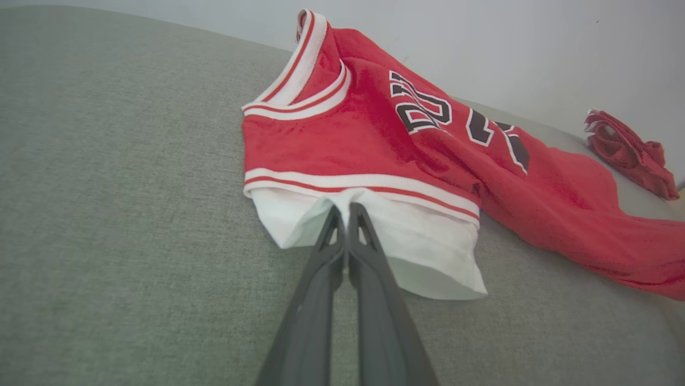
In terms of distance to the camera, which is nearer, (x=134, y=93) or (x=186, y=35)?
(x=134, y=93)

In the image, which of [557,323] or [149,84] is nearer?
[557,323]

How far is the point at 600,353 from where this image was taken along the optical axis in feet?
0.560

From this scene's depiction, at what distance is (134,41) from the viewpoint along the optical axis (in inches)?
9.89

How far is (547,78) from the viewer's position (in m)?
0.611

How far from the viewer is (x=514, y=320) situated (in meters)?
0.166

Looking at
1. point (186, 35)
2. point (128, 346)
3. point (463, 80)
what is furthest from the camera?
point (463, 80)

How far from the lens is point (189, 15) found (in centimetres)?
46.7

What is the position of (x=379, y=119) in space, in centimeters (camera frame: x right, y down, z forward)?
(3.0, -7.1, 21.4)

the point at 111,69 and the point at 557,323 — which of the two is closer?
the point at 557,323

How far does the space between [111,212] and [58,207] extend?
2.5cm

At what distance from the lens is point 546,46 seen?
22.07 inches

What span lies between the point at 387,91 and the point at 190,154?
0.497 feet

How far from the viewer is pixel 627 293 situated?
21.4 centimetres

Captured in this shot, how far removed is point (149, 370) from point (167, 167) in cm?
11.1

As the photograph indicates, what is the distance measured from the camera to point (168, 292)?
0.120 meters

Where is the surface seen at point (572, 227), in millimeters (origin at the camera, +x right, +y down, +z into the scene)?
(180, 16, 199)

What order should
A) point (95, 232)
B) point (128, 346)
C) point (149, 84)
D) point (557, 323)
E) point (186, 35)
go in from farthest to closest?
point (186, 35), point (149, 84), point (557, 323), point (95, 232), point (128, 346)

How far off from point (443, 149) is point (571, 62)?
0.686 metres

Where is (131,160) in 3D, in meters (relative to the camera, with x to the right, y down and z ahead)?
(-0.129, -0.028, 0.155)

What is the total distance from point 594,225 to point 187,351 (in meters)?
0.302

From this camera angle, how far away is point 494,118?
0.405 metres

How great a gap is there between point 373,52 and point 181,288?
255 mm
